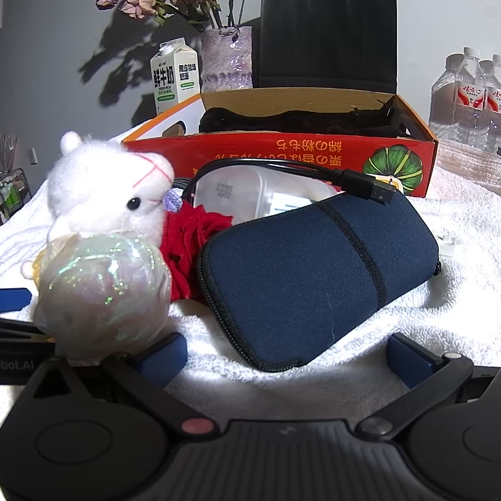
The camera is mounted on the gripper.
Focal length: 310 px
Question: Does the navy pouch at (316, 277) measure less than 1 inch from side to side?
1. No 2. Yes
Answer: 1.

Question: Would you say the navy pouch at (316, 277) or the vase at (226, 57) is farther from the camera?
1. the navy pouch 2. the vase
Answer: 2.

Question: distance from camera to the iridescent wrapped ball at (103, 293)?
1. 1.7 inches 2. 3.3 inches
Answer: 2.

